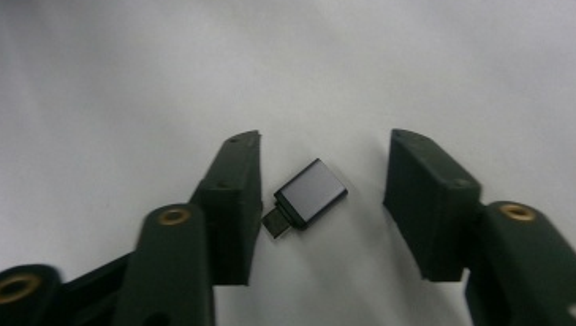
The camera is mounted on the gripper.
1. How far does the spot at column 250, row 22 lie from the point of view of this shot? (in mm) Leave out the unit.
135
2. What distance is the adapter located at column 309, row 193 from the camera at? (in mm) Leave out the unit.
104
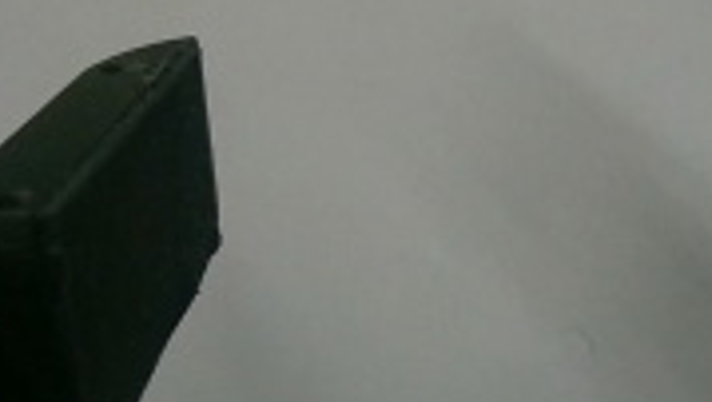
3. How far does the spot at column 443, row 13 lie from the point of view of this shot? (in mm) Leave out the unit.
174
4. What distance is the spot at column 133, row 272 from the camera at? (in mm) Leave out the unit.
86
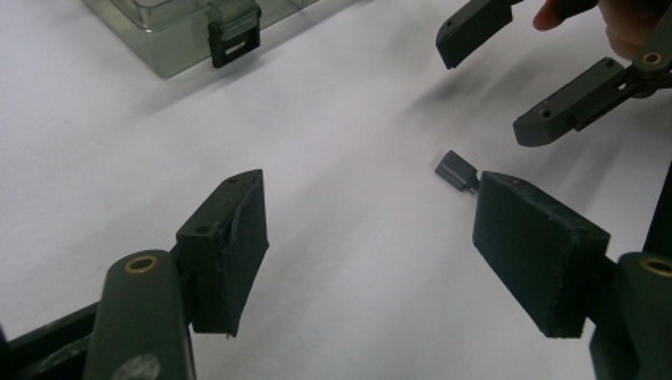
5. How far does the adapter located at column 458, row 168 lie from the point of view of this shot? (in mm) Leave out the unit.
177
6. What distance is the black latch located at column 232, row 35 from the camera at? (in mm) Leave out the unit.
158
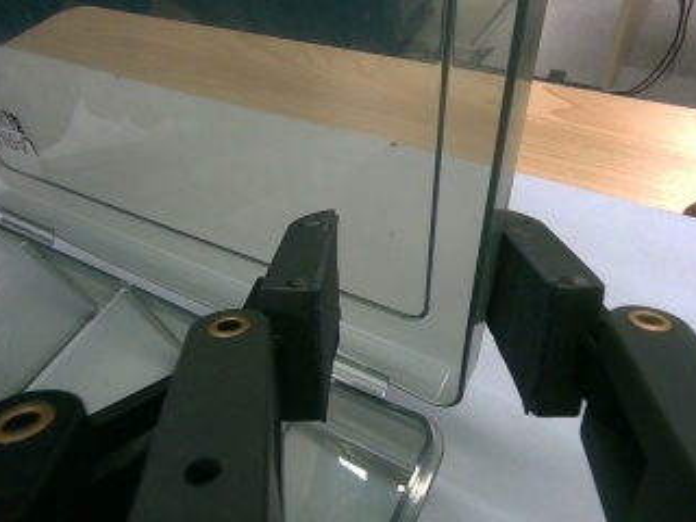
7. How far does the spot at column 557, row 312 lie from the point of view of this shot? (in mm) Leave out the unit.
75
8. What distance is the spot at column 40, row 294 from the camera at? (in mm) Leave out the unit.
169
